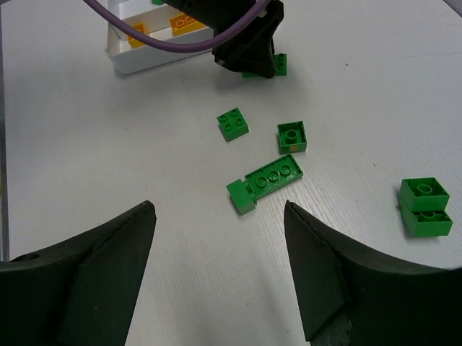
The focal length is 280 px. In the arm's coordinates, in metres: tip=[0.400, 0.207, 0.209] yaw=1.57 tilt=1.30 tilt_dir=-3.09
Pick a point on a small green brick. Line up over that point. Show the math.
Small green brick: pixel (233, 124)
Going straight down, the gripper lands at: (251, 257)
Offset right in the picture ≈ -0.019 m
Offset up in the picture ≈ 0.166 m
Picture right, in the arm's axes = (cos(yaw), sin(yaw)) = (cos(1.57), sin(1.57)) = (0.001, 1.000)
Picture up, in the arm's axes = (-sin(yaw), cos(yaw)) = (-1.000, 0.001)
Move = offset right * picture right + offset up * picture up = -0.019 * (0.001, 1.000) + 0.166 * (-1.000, 0.001) = (-0.166, -0.019) m
New position = tip + move = (0.400, 0.207) + (-0.166, -0.019) = (0.234, 0.188) m
Length of the move = sqrt((-0.166)^2 + (-0.019)^2) = 0.167 m
Lined up before moving (within 0.02 m)? 0.167 >= 0.02, so no
